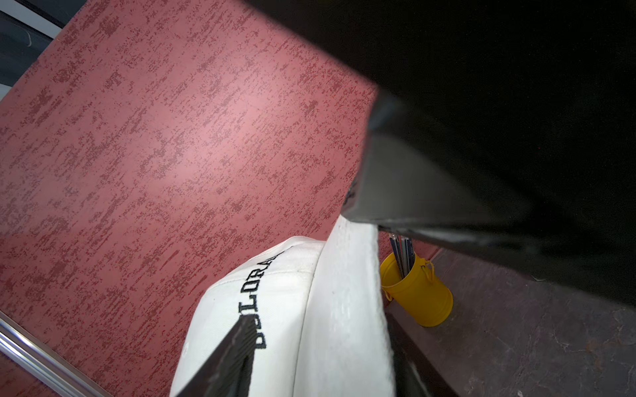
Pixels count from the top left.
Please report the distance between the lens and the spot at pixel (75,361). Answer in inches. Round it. Depth: 21 in.
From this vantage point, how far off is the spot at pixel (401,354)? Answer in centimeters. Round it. Looks like 7 cm.
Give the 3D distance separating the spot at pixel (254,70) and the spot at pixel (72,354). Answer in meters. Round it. Approximately 0.78 m.
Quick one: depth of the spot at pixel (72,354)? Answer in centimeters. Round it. Approximately 54 cm.
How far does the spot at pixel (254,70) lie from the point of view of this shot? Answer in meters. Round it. About 0.51 m.
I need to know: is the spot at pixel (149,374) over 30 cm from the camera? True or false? true
